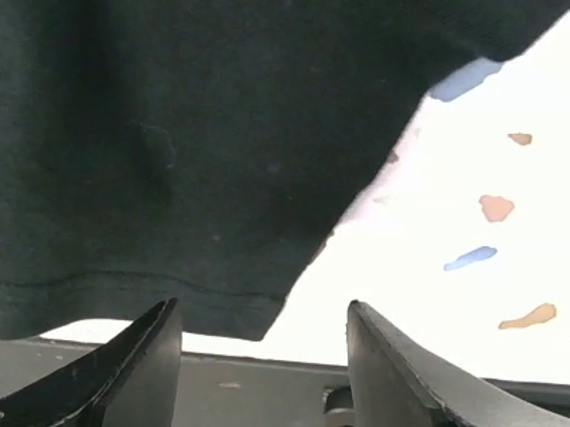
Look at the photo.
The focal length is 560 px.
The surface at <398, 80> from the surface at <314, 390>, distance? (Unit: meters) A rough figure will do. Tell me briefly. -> I get 0.14 m.
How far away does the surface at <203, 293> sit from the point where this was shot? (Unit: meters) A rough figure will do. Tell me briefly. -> About 0.18 m from the camera.
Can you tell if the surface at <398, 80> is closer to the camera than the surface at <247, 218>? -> yes
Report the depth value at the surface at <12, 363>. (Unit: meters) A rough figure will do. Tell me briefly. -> Roughly 0.23 m from the viewpoint.
